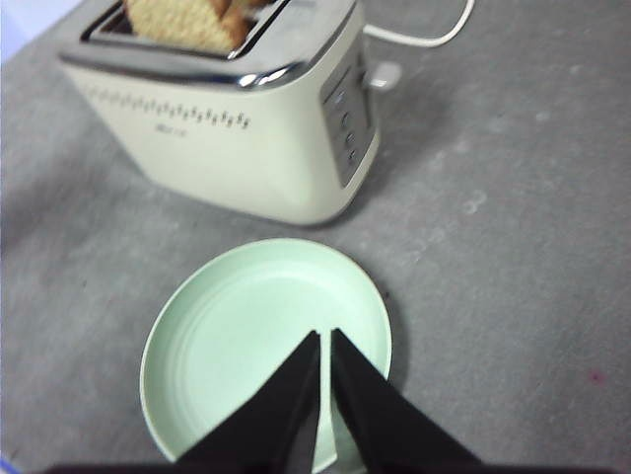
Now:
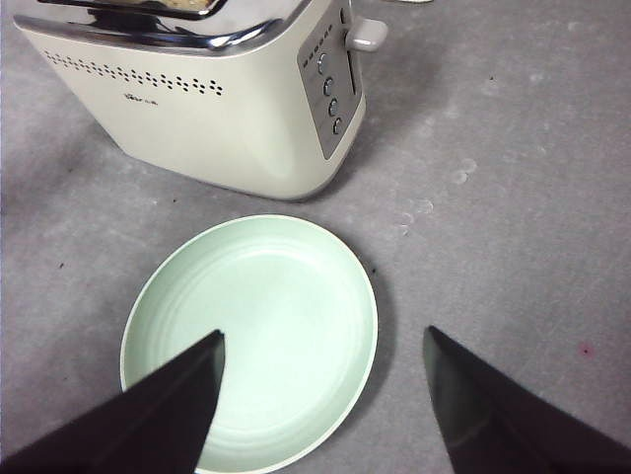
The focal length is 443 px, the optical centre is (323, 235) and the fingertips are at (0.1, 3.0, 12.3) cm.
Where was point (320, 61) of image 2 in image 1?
[339, 99]
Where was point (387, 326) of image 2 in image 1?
[400, 349]
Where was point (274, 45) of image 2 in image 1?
[298, 84]
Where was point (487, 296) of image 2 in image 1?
[498, 322]
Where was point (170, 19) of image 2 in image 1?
[202, 59]
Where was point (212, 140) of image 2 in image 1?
[235, 169]
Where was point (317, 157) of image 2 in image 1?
[334, 186]
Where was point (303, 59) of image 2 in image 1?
[323, 97]
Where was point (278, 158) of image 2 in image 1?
[296, 187]
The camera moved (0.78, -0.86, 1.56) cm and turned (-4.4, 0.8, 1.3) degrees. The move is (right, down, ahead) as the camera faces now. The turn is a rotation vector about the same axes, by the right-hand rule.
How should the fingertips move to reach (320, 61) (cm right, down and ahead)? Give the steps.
Same point in image 1: (339, 99)
Lens distortion: small, but the shift is too small to rely on once the turn is undone
Depth ≈ 31.7 cm
Right of the camera = (x − centre x) × depth / focal length = (320 − 323) × 31.7 / 443 = -0.2 cm
Down from the camera = (y − centre y) × depth / focal length = (61 − 235) × 31.7 / 443 = -12.5 cm
Offset = (right, down, depth) − fingertips = (-0.2, -12.5, 31.7) − (0.1, 3.0, 12.3) = (-0.3, -15.5, 19.4) cm
Between the fingers? no
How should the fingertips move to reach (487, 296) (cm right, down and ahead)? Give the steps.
Same point in image 1: (498, 322)
Lens distortion: small
Without the rotation = (498, 322) rotated by (4.4, -0.8, -1.3) degrees = (490, 283)
Parallax in y = 283 − 296 = -13 px
Pixels from centre = 283 − 235 = 48 px
Depth = (focal length × move down − pixels from centre × move ahead) / parallax = (443 × (-0.86) − 48 × 1.56) / (-13) = (-380.98 − 74.88) / (-13) = -455.86 / (-13) = 35.1 cm
Right of the camera = (x − centre x) × depth / focal length = (487 − 323) × 35.1 / 443 = 13.0 cm
Down from the camera = (y − centre y) × depth / focal length = (296 − 235) × 35.1 / 443 = 4.8 cm
Offset = (right, down, depth) − fingertips = (13.0, 4.8, 35.1) − (0.1, 3.0, 12.3) = (12.9, 1.8, 22.8) cm
Between the fingers? no
